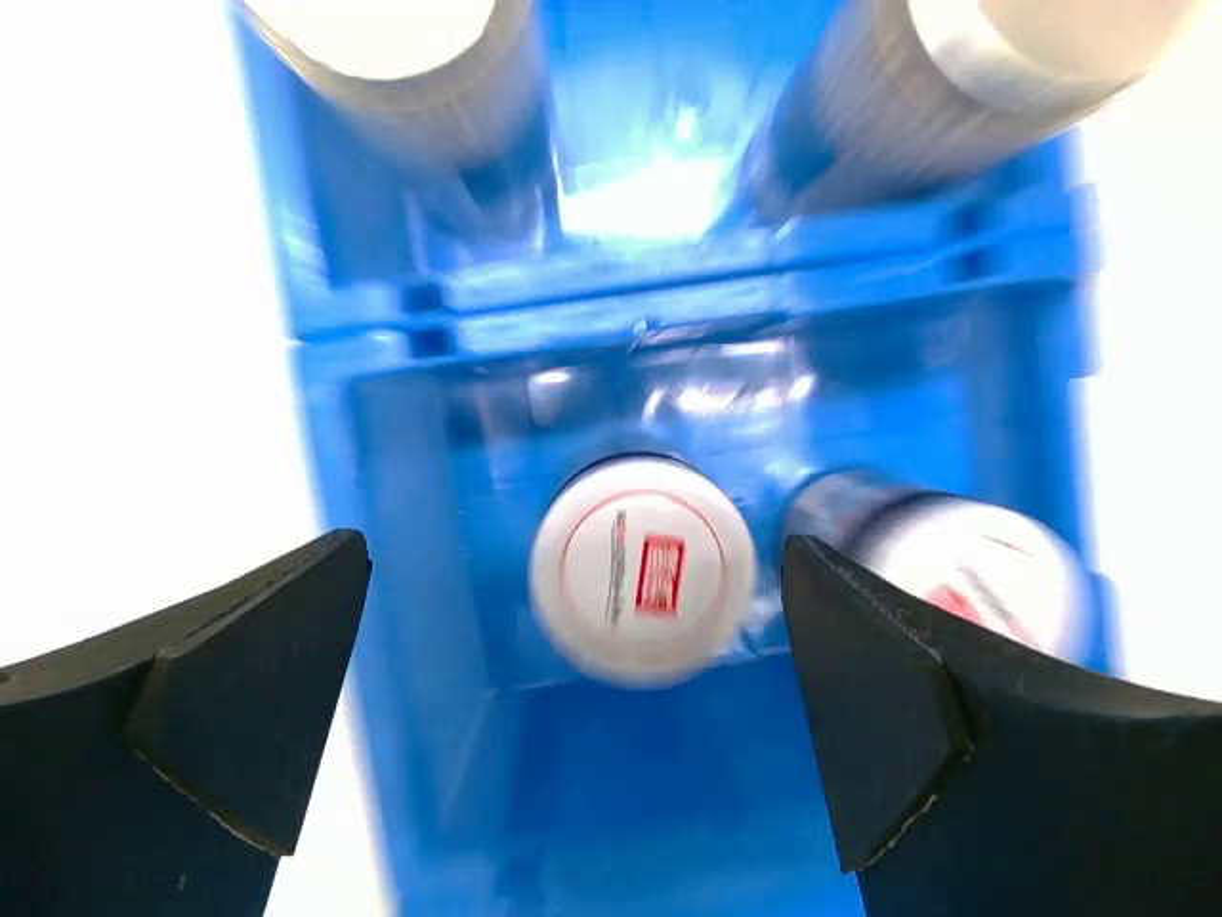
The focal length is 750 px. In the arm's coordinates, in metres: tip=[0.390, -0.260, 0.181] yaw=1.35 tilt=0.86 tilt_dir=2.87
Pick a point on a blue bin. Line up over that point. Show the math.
Blue bin: at (499, 342)
Spot straight below the gripper: (567, 518)
Offset right in the image ~ -0.018 m
Offset up in the image ~ 0.047 m
Image right, in the arm's axes = (cos(yaw), sin(yaw)) = (cos(1.35), sin(1.35)) = (0.219, 0.976)
Image up, in the arm's axes = (-sin(yaw), cos(yaw)) = (-0.976, 0.219)
Move = offset right * image right + offset up * image up = -0.018 * (0.219, 0.976) + 0.047 * (-0.976, 0.219) = (-0.050, -0.007) m
New position = tip + move = (0.390, -0.260) + (-0.050, -0.007) = (0.340, -0.267) m
Length of the move = sqrt((-0.050)**2 + (-0.007)**2) = 0.050 m
Already lined up (within 0.02 m)? 0.050 >= 0.02, so no
